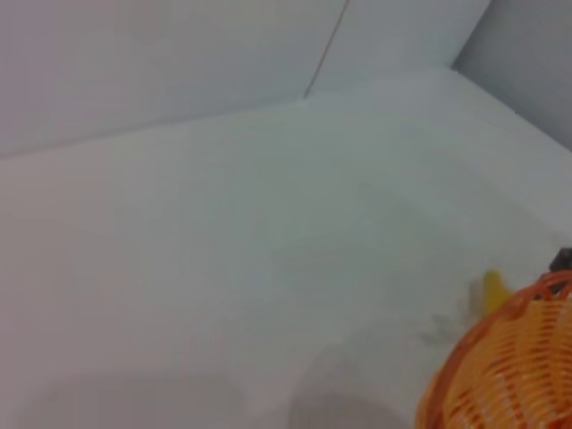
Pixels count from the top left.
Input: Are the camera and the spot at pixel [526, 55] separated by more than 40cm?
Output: Yes.
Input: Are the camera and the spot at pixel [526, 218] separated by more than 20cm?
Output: Yes.
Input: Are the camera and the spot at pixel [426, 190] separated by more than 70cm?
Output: No.
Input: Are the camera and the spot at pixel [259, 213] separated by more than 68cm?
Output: No.
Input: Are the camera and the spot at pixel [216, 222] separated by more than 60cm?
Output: No.
